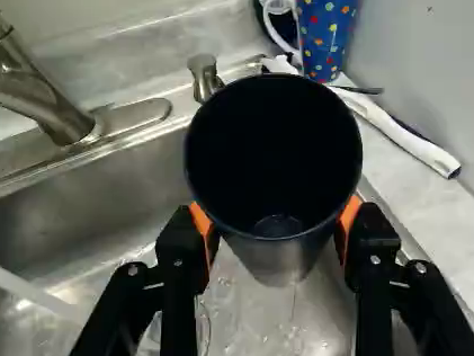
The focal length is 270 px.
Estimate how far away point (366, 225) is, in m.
0.130
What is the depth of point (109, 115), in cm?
40.0
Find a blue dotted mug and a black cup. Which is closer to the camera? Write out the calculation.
Blue dotted mug: at (324, 2), depth ≈ 32.0 cm
Black cup: at (271, 156), depth ≈ 18.4 cm
Depths: 18.4 < 32.0
Answer: black cup
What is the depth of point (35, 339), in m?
0.401
